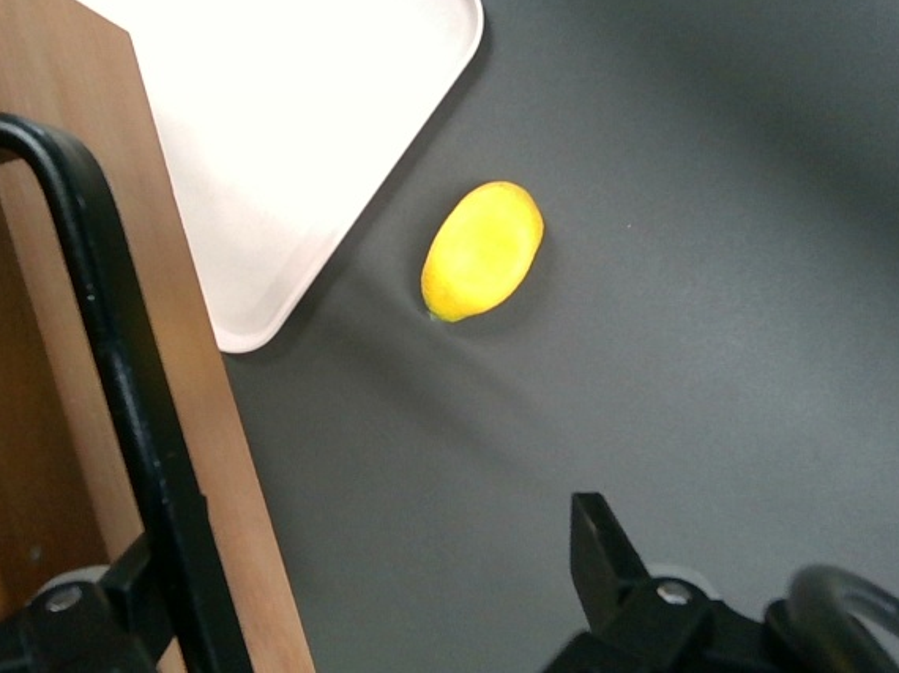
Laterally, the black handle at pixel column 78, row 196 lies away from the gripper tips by 2.1 inches left.
